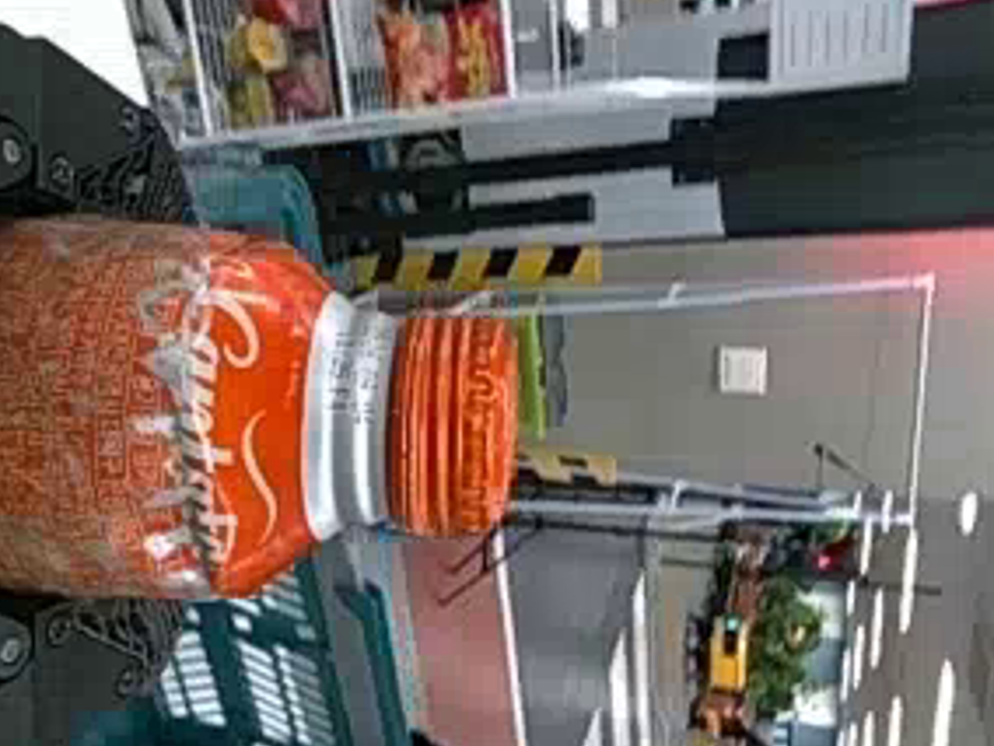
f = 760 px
Query: For my lab report, what is the width of the orange cap (centimeters)?
Result: 2.4
Query: Longest side of the orange cap — how long (centimeters)?
Result: 4.0
